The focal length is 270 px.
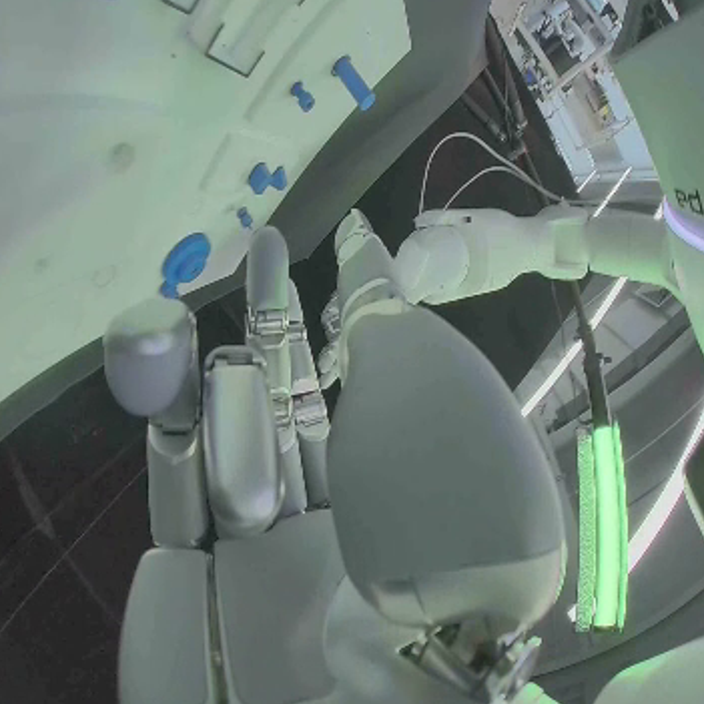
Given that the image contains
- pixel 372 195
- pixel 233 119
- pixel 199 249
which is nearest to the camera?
pixel 233 119

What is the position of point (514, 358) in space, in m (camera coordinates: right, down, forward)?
(0.647, 0.022, 0.969)

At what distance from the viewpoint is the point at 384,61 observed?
238mm

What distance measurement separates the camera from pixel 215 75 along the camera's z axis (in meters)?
0.127

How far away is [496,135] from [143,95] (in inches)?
30.15

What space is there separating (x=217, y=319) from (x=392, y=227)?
66.0 cm

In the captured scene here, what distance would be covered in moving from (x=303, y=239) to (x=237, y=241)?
311 mm

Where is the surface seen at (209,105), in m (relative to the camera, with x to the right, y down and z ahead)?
(-0.100, -0.137, 0.144)

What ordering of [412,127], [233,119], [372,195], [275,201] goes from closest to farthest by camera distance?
1. [233,119]
2. [275,201]
3. [412,127]
4. [372,195]

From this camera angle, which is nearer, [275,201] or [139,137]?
[139,137]

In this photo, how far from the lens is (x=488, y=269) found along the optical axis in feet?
1.176

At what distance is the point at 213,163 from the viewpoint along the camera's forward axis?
0.194 meters

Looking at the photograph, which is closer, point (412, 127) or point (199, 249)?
point (199, 249)

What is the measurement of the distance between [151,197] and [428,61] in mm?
385

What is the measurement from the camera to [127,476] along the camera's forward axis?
1.853 feet

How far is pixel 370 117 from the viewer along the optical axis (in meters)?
0.346

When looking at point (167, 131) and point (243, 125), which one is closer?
point (167, 131)

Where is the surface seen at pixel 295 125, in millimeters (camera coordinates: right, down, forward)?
(-57, -184, 235)

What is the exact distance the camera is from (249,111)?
0.176 m

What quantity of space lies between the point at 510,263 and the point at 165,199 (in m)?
0.444

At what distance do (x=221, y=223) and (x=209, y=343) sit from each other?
681mm

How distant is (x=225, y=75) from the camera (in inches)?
5.21

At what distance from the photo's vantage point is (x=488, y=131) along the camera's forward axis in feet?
1.887
